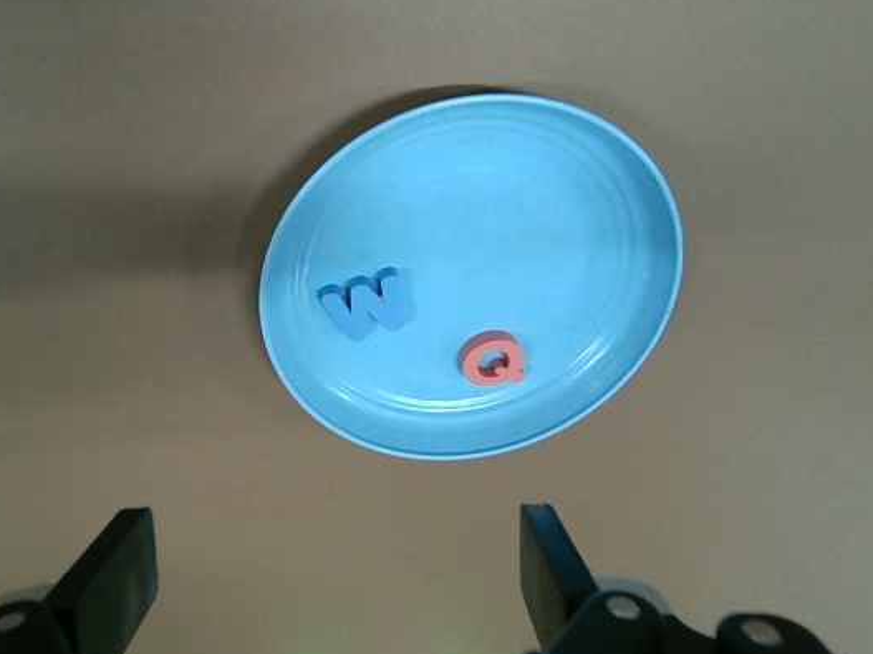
**Question:** How far does the hand have to reach forward to get level with the blue plate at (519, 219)? Answer in mm. Format: JSON
**Answer:** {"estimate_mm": 145}

**Question:** The blue plate - right of the hand or not? Format: JSON
**Answer:** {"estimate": true}

